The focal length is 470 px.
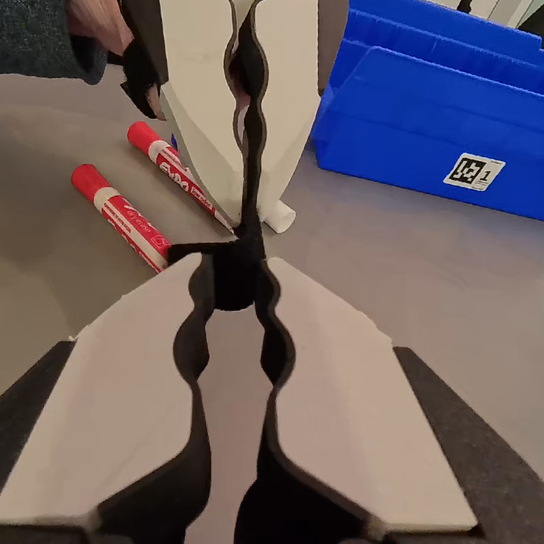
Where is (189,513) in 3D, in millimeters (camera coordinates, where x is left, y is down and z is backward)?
(14, 40, -73)

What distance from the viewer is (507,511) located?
0.214ft

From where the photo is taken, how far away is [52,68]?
26.7 centimetres

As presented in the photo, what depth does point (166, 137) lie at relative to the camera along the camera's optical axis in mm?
372

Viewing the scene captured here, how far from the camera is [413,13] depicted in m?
0.52

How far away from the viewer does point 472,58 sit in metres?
0.55

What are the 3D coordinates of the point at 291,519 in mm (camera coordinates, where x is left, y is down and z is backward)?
(-3, 39, -70)

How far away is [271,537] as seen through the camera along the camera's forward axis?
0.584 ft

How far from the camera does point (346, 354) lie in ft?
0.30

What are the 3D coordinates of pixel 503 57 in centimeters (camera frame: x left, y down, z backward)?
(-24.9, -23.1, -55.2)

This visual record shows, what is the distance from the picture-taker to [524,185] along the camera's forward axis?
0.43 m

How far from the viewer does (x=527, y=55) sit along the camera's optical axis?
555 millimetres
